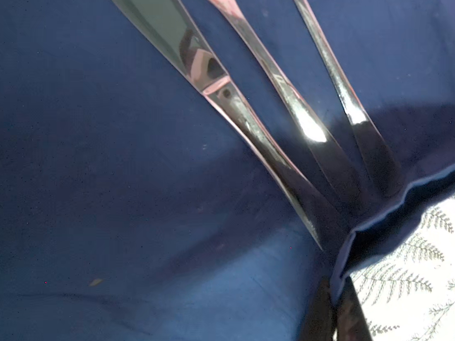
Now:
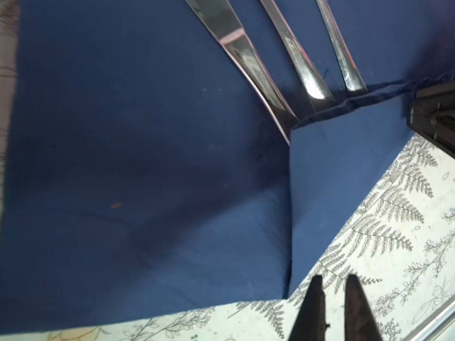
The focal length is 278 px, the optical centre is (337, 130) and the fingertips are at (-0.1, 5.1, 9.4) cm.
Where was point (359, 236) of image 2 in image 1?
[372, 283]
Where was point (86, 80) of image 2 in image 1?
[50, 152]
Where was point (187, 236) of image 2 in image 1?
[176, 308]
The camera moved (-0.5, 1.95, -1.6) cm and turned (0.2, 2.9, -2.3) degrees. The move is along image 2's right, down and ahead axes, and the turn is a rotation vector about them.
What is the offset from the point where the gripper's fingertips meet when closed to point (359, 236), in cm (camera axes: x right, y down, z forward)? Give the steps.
In image 1: (372, 283)
Lens distortion: small
Without the rotation = (372, 283) rotated by (-0.2, -2.9, 2.3) degrees = (352, 285)
Disparity in y = 285 - 236 = 49 px
Pixels from centre = 285 - 130 = 155 px
Depth = (focal length * move down - pixels from centre * move ahead) / disparity = (278 * 1.95 - 155 * (-1.6)) / 49 = (542.1 - (-248)) / 49 = 790.1 / 49 = 16.1 cm
Right of the camera ~ 1.3 cm
Down from the camera ~ 5.8 cm
From the fingertips = (right, down, depth) - fingertips = (1.3, 5.8, 16.1) - (-0.1, 5.1, 9.4) = (1.4, 0.7, 6.7) cm
Between the fingers? no
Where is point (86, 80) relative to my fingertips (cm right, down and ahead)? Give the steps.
In image 1: (50, 152)
Lens distortion: small
Without the rotation = (50, 152) rotated by (-0.2, -2.9, 2.3) degrees = (19, 142)
Disparity in x = 19 - 86 = -67 px
Pixels from centre = 19 - 337 = -318 px
Depth = (focal length * move right - pixels from centre * move ahead) / disparity = (278 * (-0.5) - (-318) * (-1.6)) / (-67) = (-139 - 508.8) / (-67) = -647.8 / (-67) = 9.7 cm
Right of the camera = (x - centre x) * depth / focal length = (86 - 337) * 9.7 / 278 = -8.8 cm
Down from the camera = (y - centre y) * depth / focal length = (80 - 130) * 9.7 / 278 = -1.7 cm
From the fingertips = (right, down, depth) - fingertips = (-8.8, -1.7, 9.7) - (-0.1, 5.1, 9.4) = (-8.7, -6.8, 0.3) cm
Between the fingers? no
